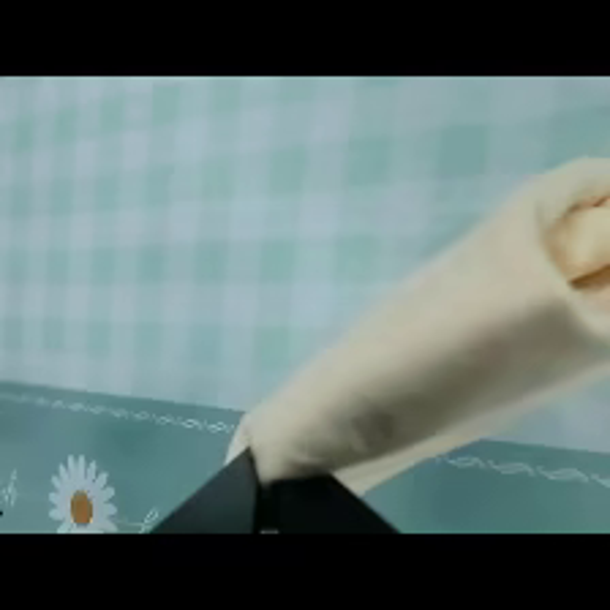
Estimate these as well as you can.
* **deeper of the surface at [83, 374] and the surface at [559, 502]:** surface at [83, 374]
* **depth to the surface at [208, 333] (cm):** 62.2
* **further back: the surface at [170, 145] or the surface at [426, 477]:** surface at [170, 145]
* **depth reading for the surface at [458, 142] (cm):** 47.3
